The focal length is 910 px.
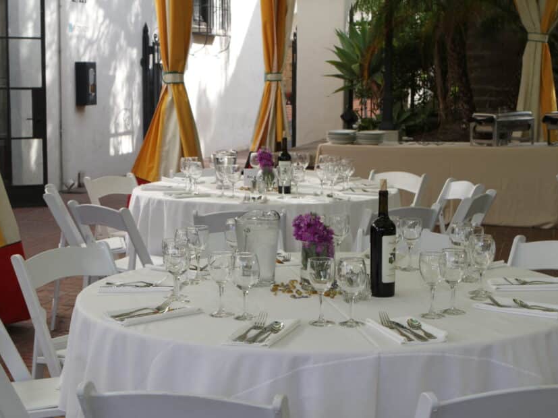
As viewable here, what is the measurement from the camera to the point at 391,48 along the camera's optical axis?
9990mm

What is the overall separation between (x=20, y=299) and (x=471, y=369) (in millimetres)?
3299

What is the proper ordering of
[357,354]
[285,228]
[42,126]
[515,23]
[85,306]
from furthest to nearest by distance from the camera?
[515,23] → [42,126] → [285,228] → [85,306] → [357,354]

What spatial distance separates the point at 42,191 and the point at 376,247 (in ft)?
26.3

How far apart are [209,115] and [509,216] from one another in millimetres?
8433

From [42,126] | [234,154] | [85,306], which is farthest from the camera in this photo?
[42,126]

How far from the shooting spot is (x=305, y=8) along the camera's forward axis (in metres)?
14.7

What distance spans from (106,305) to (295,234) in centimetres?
63

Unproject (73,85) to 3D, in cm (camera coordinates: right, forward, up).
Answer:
(-258, 1138, 155)

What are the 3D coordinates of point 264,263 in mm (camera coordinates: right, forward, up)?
(-47, 3008, -182)

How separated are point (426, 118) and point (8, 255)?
373 inches

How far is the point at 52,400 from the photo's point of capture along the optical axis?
2841 millimetres

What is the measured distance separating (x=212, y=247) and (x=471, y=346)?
1.93 metres

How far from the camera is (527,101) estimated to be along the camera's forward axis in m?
9.46

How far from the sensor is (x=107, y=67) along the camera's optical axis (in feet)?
40.2

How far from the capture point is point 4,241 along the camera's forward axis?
4.94m

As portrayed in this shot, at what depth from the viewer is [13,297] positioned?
4993 mm

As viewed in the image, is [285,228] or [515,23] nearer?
[285,228]

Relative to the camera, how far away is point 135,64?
43.3 ft

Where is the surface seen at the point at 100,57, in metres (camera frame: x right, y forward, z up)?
(-2.37, 12.04, 2.01)

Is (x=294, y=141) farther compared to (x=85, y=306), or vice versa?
(x=294, y=141)

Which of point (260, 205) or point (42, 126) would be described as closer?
point (260, 205)

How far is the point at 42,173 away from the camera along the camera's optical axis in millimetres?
10264
